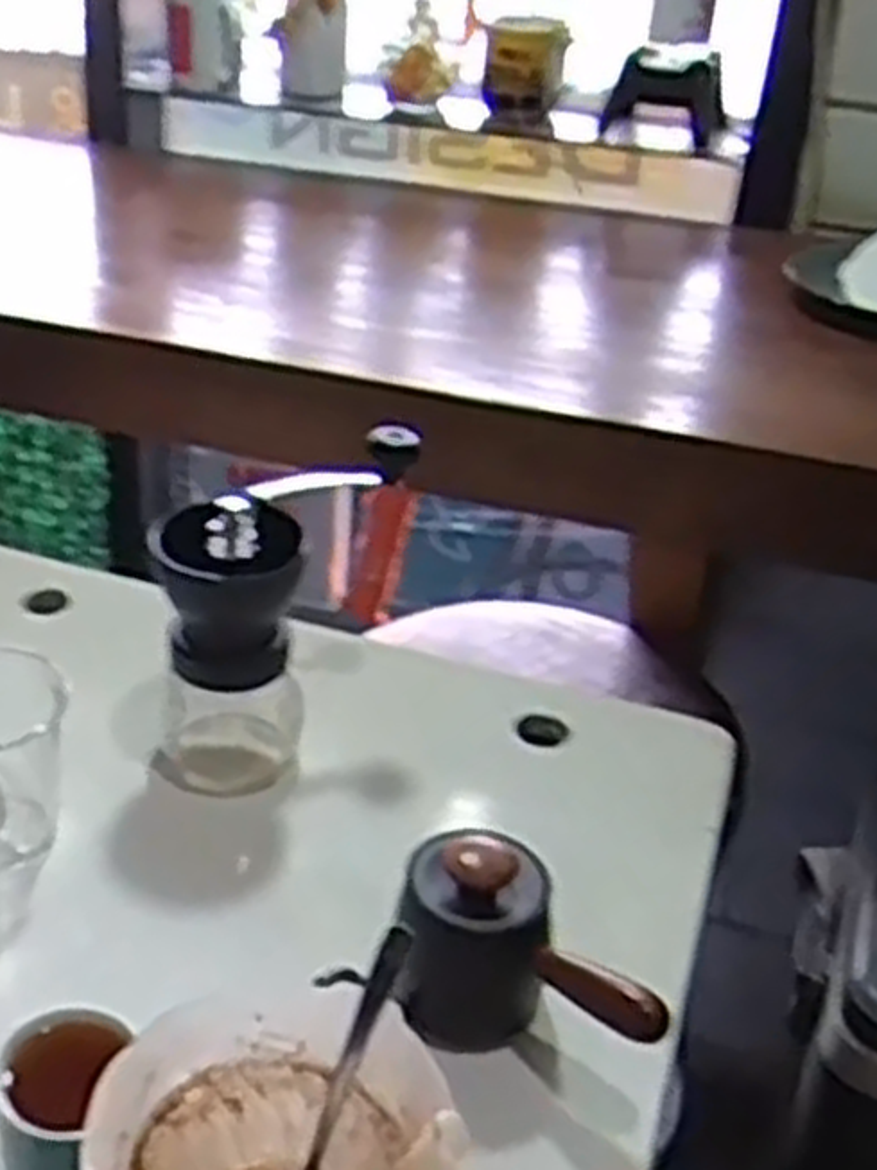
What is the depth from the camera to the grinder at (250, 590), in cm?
85.7
